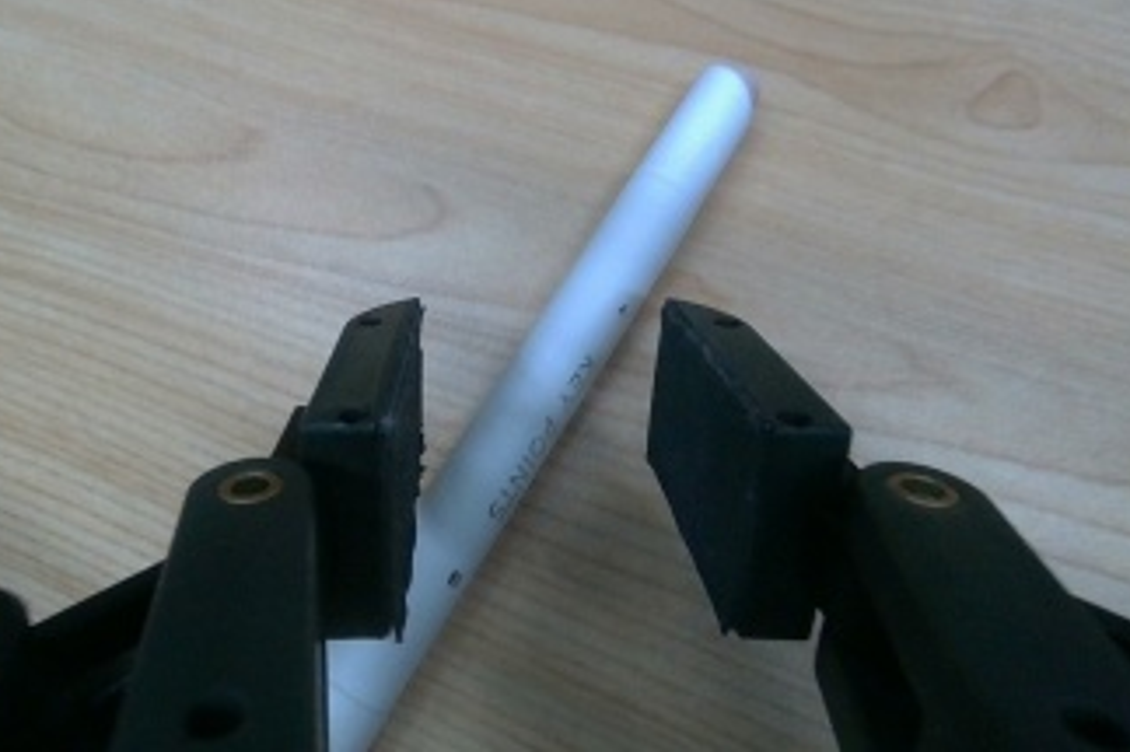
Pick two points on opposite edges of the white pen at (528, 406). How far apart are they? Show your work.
Real span ~ 1.3 cm
Endpoints: (494, 385), (565, 429)
Span in the image = sqrt((565 - 494)**2 + (429 - 385)**2) = 84 px
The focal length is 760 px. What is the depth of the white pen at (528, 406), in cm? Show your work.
Distance = focal length * real span / span in the image = 760 * 1.3 / 84 = 11.8 cm
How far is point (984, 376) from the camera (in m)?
0.119
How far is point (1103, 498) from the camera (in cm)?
11.1
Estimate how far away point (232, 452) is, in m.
0.124
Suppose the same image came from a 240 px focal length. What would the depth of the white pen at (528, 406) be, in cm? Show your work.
Distance = focal length * real span / span in the image = 240 * 1.3 / 84 = 3.7 cm
